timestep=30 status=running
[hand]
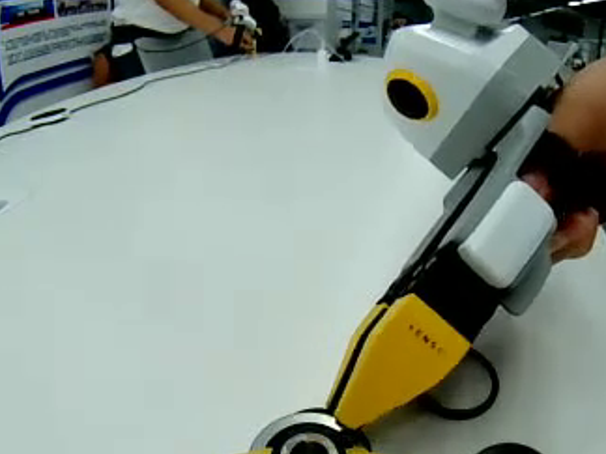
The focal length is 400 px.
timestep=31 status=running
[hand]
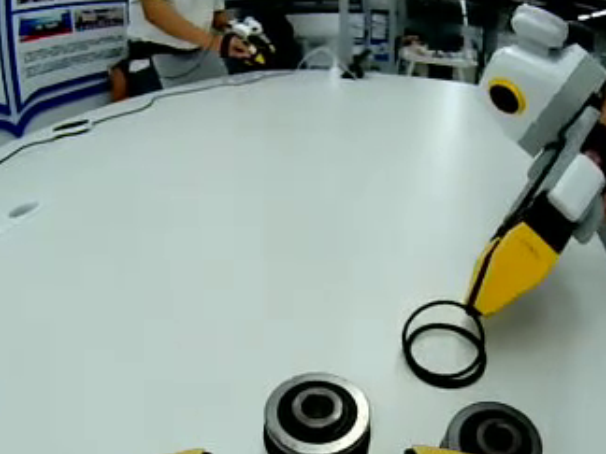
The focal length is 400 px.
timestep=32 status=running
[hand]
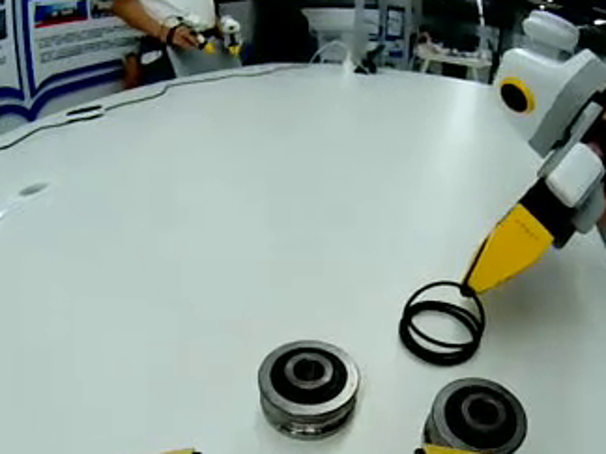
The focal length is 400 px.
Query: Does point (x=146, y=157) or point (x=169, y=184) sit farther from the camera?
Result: point (x=146, y=157)
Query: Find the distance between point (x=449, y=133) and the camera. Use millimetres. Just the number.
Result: 597
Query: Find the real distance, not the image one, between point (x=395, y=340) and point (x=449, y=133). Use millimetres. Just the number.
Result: 491
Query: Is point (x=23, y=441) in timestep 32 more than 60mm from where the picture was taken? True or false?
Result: true
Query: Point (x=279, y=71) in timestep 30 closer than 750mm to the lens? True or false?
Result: false
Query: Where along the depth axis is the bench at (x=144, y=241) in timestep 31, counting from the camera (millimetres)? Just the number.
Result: 305
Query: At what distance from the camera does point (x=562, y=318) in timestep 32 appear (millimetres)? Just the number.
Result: 207
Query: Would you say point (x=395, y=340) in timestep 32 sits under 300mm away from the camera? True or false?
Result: true
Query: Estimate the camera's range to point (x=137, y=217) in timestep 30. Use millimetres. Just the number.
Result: 306
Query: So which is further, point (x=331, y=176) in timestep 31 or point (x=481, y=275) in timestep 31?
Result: point (x=331, y=176) in timestep 31
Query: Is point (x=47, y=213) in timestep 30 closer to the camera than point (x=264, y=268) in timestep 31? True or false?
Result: false
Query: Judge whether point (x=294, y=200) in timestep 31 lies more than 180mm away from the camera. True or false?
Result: true
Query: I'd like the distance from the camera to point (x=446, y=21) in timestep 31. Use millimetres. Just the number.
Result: 4699
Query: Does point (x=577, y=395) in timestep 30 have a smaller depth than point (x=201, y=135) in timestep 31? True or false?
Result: true
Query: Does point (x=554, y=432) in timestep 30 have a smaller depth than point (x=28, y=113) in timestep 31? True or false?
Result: true
